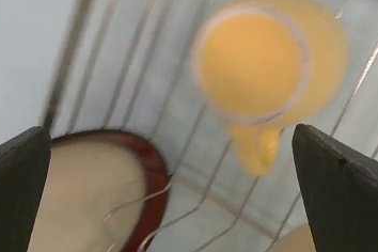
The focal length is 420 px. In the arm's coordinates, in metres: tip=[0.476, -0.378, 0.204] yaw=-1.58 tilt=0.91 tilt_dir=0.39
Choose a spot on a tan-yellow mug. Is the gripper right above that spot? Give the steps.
Tan-yellow mug: pixel (268, 55)
Spot straight below the gripper: (222, 116)
Offset right in the picture ≈ 0.022 m
Offset up in the picture ≈ 0.028 m
Picture right, in the arm's axes = (cos(yaw), sin(yaw)) = (cos(-1.58), sin(-1.58)) = (-0.009, -1.000)
Picture up, in the arm's axes = (-sin(yaw), cos(yaw)) = (1.000, -0.009)
Move = offset right × picture right + offset up × picture up = 0.022 × (-0.009, -1.000) + 0.028 × (1.000, -0.009) = (0.028, -0.022) m
New position = tip + move = (0.476, -0.378) + (0.028, -0.022) = (0.504, -0.400) m
Length of the move = √(0.028² + (-0.022)²) = 0.036 m
Lined up (within 0.02 m)? 0.036 ≥ 0.02, so no
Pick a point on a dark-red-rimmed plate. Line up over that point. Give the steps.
Dark-red-rimmed plate: pixel (92, 200)
Spot straight below the gripper: (222, 116)
Offset right in the picture ≈ -0.115 m
Offset up in the picture ≈ -0.073 m
Picture right, in the arm's axes = (cos(yaw), sin(yaw)) = (cos(-1.58), sin(-1.58)) = (-0.009, -1.000)
Picture up, in the arm's axes = (-sin(yaw), cos(yaw)) = (1.000, -0.009)
Move = offset right × picture right + offset up × picture up = -0.115 × (-0.009, -1.000) + (-0.073) × (1.000, -0.009) = (-0.072, 0.116) m
New position = tip + move = (0.476, -0.378) + (-0.072, 0.116) = (0.404, -0.262) m
Length of the move = √((-0.072)² + 0.116²) = 0.137 m
Lined up already (within 0.02 m)? 0.137 ≥ 0.02, so no
